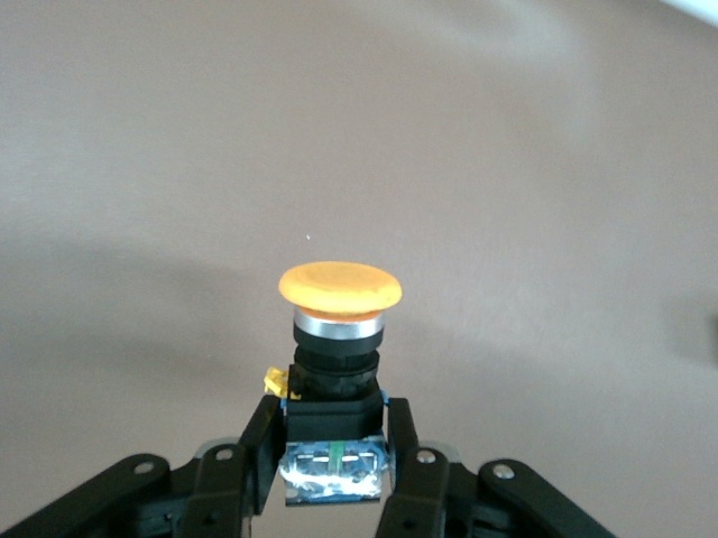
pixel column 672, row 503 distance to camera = 371 mm
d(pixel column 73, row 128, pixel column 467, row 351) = 323 mm
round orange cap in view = 1
